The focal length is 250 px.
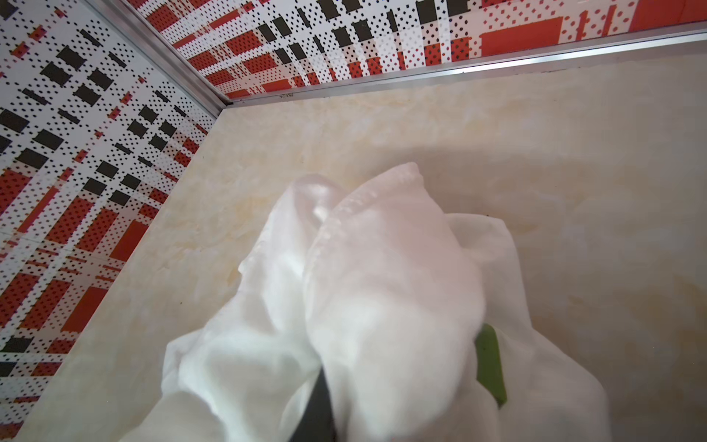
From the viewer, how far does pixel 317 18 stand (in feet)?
1.021

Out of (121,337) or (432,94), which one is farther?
(121,337)

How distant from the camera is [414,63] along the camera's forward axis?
0.316m

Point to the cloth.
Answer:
(382,286)

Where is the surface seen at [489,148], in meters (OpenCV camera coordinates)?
(0.108, -0.051, 0.200)

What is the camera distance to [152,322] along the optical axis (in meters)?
0.292

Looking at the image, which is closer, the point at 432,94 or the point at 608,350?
the point at 608,350

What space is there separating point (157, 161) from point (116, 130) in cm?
7.2

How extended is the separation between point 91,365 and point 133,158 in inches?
12.03

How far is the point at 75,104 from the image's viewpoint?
37.3 centimetres

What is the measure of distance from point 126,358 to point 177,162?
34.3cm

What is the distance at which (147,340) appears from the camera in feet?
0.927

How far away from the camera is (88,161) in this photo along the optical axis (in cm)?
39.3

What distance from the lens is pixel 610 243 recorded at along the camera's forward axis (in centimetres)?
14.2

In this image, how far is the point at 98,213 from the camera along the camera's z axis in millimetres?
410

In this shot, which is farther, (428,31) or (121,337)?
(121,337)

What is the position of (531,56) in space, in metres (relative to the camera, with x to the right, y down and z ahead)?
(0.171, -0.146, 0.241)

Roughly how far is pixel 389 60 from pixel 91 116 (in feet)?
1.531
